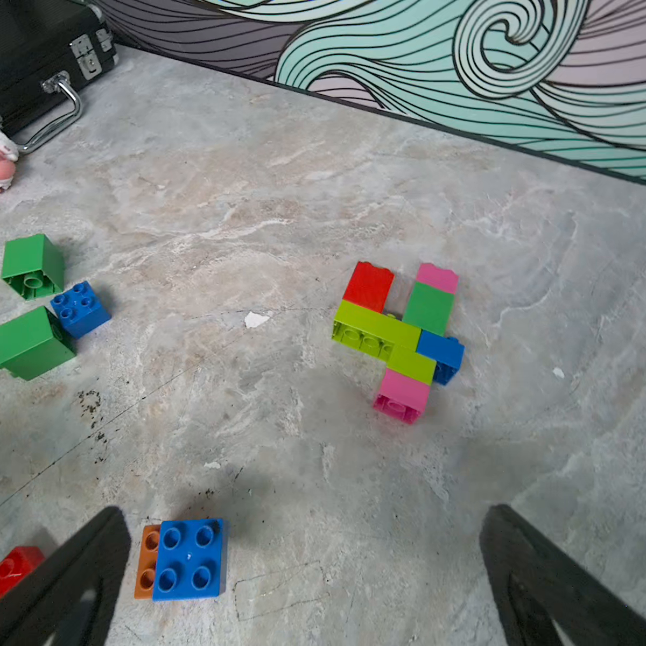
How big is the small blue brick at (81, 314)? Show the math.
Actual size ≈ 3.7 cm
Edges: (67, 291), (91, 330)
Size in the image = √((91 - 67)² + (330 - 291)²) = 46 px
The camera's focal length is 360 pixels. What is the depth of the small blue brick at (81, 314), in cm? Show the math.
Depth = focal length × actual size / size in the image = 360 × 3.7 / 46 = 29.0 cm
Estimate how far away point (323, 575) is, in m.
0.229
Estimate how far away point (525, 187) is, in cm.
41.6
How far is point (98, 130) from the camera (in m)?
0.442
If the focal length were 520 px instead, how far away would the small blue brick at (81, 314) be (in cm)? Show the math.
Depth = focal length × actual size / size in the image = 520 × 3.7 / 46 = 41.8 cm
